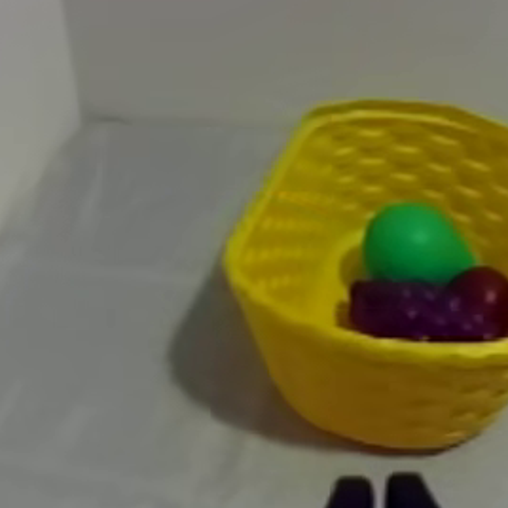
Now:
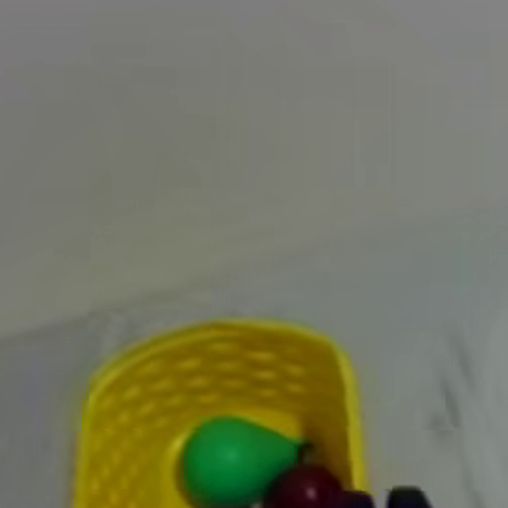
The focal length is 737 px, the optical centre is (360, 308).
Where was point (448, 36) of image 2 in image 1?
out of view
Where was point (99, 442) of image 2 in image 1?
[299, 165]
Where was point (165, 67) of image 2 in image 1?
out of view
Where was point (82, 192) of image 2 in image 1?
out of view
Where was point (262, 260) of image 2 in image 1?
hidden
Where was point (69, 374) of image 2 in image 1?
[256, 167]
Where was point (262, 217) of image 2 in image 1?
[495, 94]
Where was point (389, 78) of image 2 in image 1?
out of view
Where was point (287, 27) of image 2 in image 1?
out of view
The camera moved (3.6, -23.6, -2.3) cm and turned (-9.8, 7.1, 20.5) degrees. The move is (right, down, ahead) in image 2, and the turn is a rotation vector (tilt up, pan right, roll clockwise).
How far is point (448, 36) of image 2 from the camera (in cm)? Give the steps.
Match in image 1: out of view, so can't triangulate
Depth by eye ≈ 53.0 cm
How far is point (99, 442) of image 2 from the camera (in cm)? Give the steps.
Match in image 1: (299, 165)
Lens distortion: too large to triangulate
Depth by eye ≈ 47.6 cm
